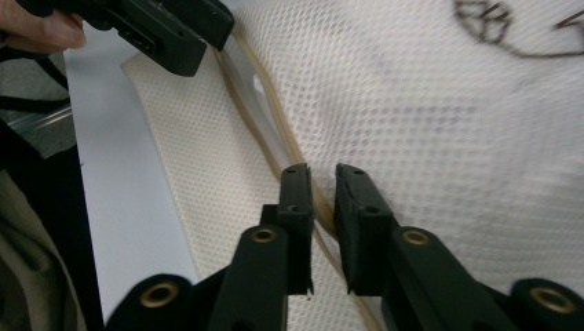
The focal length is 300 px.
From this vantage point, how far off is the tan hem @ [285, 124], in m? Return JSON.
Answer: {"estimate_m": 0.142}
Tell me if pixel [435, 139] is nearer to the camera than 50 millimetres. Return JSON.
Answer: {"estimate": false}
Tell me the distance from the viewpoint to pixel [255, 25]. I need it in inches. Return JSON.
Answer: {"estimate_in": 6.7}
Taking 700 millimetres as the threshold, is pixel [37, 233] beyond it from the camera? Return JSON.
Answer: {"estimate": false}
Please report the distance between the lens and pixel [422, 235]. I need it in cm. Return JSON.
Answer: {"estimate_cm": 6.8}
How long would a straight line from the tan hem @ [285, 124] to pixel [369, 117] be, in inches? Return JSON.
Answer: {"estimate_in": 1.6}
